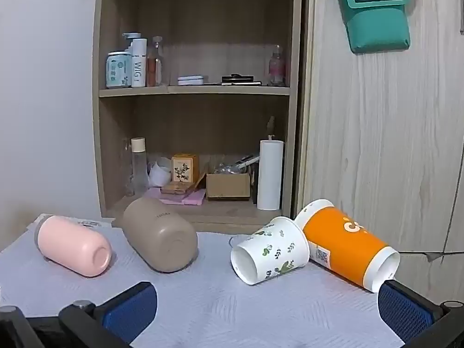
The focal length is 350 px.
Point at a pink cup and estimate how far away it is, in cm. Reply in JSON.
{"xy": [74, 245], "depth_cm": 38.8}
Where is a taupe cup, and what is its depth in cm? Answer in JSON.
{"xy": [159, 234], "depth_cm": 40.5}
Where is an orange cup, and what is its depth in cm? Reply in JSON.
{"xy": [344, 245], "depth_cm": 42.3}
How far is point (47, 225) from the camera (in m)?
0.404
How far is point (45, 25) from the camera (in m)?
0.974
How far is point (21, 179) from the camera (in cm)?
117.2
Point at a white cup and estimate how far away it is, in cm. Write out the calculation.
Pixel: (270, 251)
Edges: (233, 268), (304, 235)
Size in the image = sqrt((304 - 233)^2 + (268 - 235)^2) = 78 px
True size ≈ 10.0 cm
Depth = focal length * true size / size in the image = 350 * 10.0 / 78 = 44.9 cm
